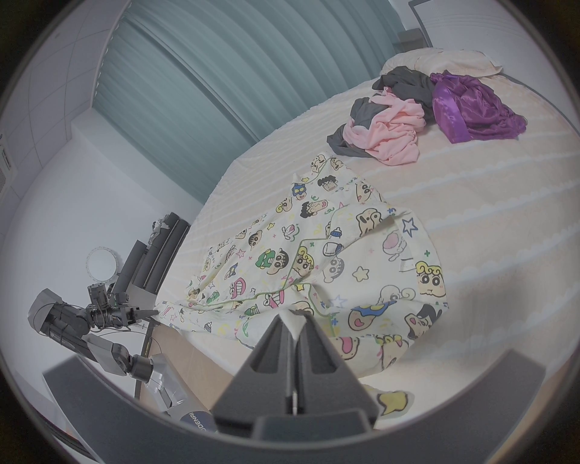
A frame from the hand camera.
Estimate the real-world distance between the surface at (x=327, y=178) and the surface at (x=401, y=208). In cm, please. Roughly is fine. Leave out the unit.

20

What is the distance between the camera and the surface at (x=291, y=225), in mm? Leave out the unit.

333

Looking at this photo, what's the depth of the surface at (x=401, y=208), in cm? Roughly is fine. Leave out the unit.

18

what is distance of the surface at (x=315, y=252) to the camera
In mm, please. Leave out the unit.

257

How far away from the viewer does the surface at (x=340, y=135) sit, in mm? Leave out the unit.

417

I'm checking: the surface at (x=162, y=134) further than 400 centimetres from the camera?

no

